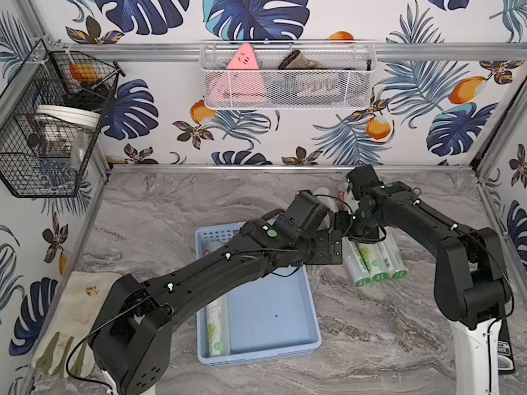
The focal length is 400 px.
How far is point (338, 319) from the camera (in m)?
0.933
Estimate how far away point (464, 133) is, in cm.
119.6
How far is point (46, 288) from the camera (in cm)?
99.1
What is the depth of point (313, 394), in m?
0.830
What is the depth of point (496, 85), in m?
1.059
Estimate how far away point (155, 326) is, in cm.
45.1
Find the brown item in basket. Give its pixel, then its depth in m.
(295, 61), 0.923 m
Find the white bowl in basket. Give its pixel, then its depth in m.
(67, 118), 0.796 m
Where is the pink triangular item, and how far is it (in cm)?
(239, 85), 88.7 cm
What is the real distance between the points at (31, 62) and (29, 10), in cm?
10.7
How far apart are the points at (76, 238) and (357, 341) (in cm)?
81.2
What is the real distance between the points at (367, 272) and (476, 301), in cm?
39.2
